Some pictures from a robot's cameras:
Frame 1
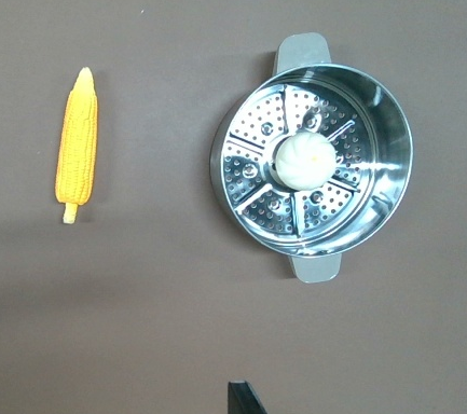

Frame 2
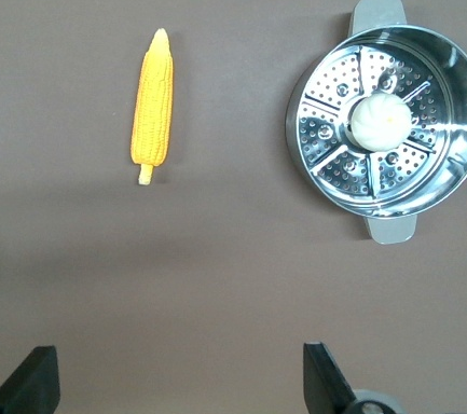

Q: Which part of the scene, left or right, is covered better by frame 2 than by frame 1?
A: left
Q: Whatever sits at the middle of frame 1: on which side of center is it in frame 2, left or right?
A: right
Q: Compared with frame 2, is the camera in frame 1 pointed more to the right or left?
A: right
